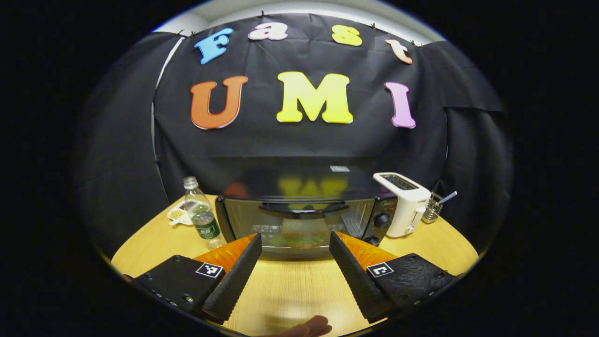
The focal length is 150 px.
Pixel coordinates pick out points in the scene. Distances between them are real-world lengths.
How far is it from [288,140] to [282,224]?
1.517 feet

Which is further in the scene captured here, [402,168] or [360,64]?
[402,168]

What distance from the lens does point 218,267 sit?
66 mm

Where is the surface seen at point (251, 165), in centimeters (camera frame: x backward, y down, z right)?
(-64.3, -2.8, -20.6)

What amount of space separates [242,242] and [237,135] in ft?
1.929

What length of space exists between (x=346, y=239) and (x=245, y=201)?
167mm

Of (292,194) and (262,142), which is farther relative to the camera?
(262,142)

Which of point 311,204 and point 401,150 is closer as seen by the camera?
point 311,204

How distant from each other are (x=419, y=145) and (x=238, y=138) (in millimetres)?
951

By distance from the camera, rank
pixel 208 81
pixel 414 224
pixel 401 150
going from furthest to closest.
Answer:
pixel 401 150 > pixel 208 81 > pixel 414 224

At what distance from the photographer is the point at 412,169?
0.670 m

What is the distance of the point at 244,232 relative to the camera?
0.249m

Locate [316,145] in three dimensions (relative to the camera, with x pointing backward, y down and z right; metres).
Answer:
(-0.641, -0.128, 0.080)

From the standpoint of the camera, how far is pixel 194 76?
474 millimetres

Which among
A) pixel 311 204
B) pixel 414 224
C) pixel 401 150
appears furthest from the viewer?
pixel 401 150

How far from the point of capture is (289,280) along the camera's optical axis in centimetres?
23.0

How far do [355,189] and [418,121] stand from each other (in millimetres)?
748

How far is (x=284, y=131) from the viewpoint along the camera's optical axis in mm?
621

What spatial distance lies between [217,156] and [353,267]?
27.18 inches

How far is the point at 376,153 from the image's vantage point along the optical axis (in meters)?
0.641

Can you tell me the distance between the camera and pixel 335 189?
0.875 feet

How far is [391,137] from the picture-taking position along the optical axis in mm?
621

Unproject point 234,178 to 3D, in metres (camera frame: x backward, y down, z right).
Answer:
(-0.649, 0.037, -0.295)
